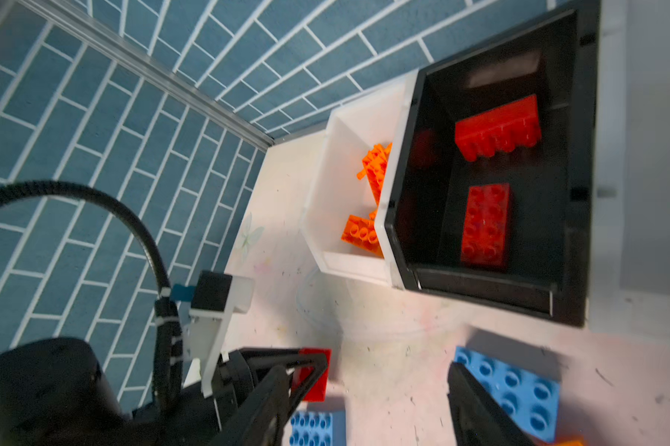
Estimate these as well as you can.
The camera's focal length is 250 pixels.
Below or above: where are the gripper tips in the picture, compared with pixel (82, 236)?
below

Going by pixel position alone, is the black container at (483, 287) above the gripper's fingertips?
yes

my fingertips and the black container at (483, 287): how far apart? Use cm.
11.8 centimetres

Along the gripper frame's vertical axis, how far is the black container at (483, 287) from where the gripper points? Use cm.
2.3 centimetres down

